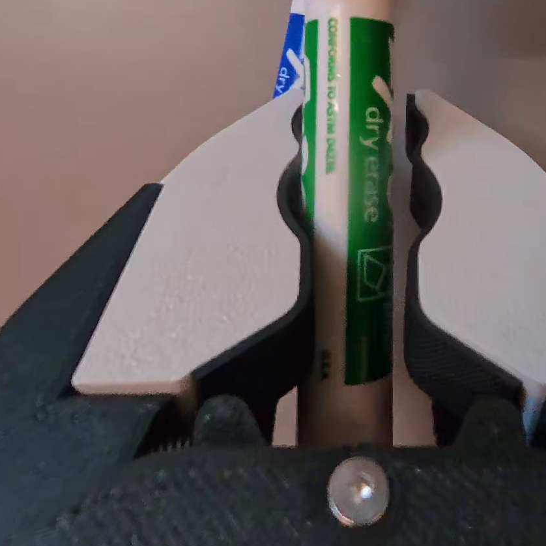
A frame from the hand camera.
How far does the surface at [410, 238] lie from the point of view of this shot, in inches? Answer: about 6.7 inches
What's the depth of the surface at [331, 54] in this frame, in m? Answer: about 0.085 metres
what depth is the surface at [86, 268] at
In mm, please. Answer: about 86 millimetres
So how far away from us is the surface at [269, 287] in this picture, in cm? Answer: about 8.0 centimetres
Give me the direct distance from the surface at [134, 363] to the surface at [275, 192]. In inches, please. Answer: about 1.4 inches
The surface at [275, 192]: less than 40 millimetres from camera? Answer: no
